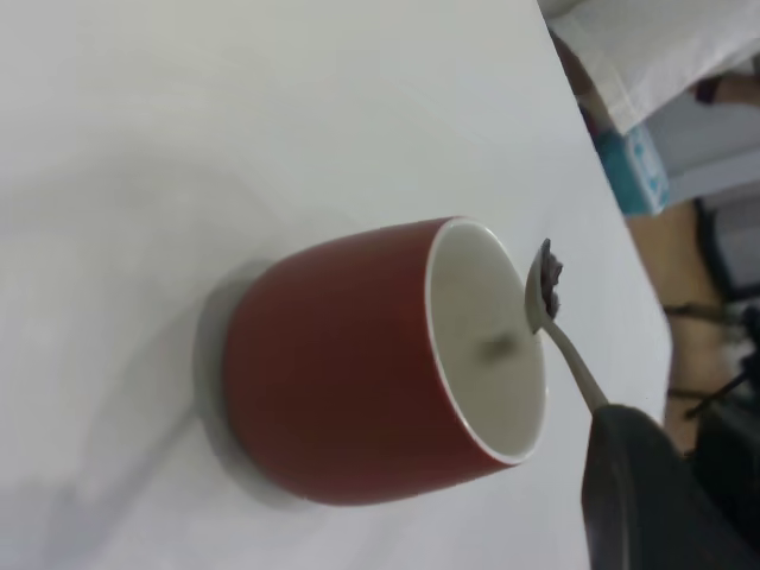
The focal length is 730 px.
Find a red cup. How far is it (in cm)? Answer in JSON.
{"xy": [368, 392], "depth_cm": 20.5}
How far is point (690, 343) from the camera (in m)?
3.767
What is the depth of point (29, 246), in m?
0.208
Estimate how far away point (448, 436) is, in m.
0.201
